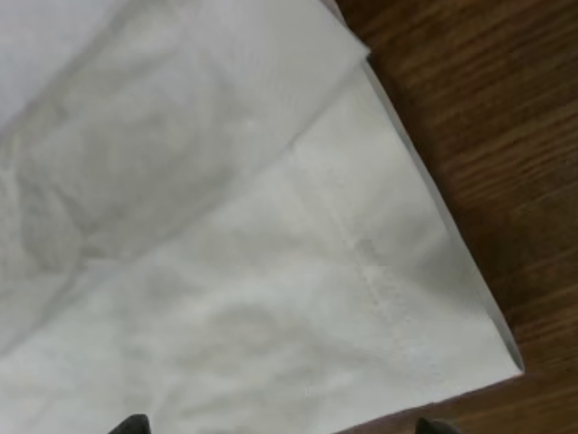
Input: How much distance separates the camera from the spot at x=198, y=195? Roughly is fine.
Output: 6 in.
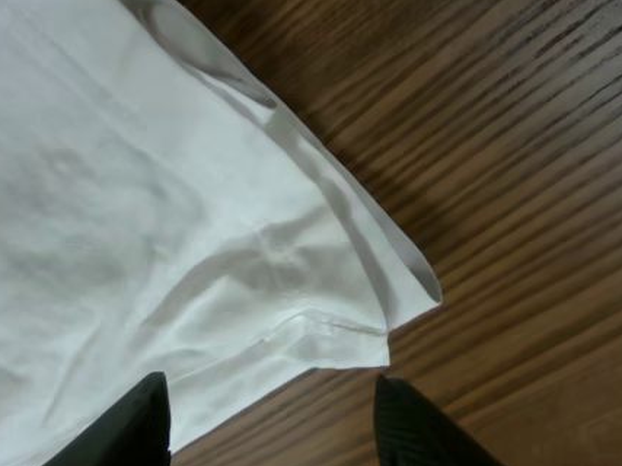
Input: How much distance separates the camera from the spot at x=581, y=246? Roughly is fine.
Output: 7 in.
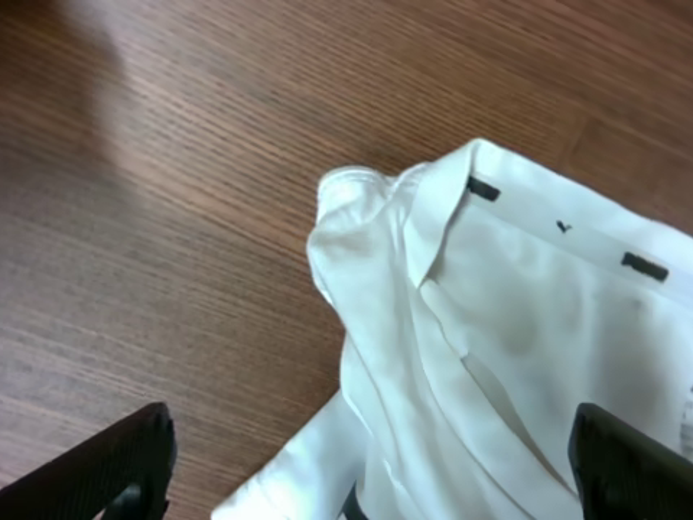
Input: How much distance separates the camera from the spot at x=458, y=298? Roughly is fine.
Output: 7 in.
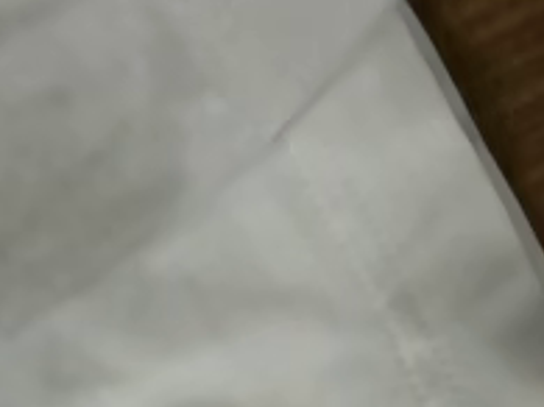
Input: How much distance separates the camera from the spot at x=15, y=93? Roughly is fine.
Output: 6 in.
